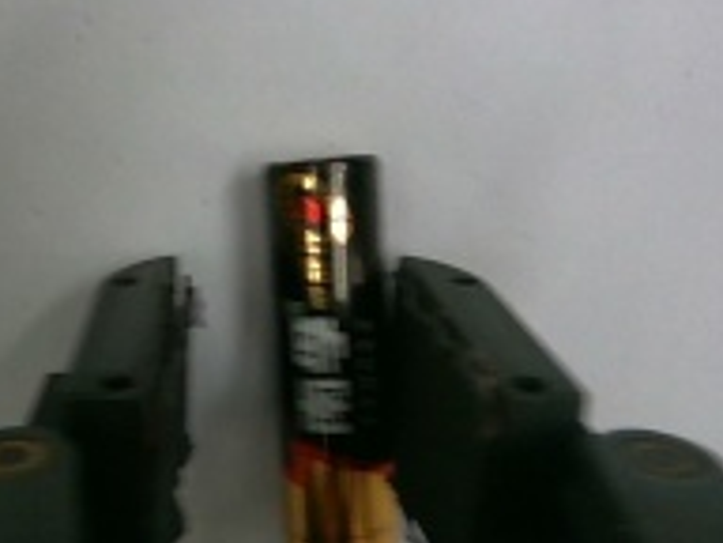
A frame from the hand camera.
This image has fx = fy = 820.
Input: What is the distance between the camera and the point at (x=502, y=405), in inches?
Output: Roughly 2.8 inches.
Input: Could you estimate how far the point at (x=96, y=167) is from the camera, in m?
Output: 0.102 meters.
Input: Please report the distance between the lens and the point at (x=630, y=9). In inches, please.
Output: That's 4.5 inches.
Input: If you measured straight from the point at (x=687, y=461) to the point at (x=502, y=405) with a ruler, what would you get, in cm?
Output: Close to 1.6 centimeters.
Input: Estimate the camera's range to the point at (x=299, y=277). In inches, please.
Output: The point at (x=299, y=277) sits about 3.9 inches away.
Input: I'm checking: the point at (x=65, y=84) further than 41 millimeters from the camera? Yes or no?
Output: Yes
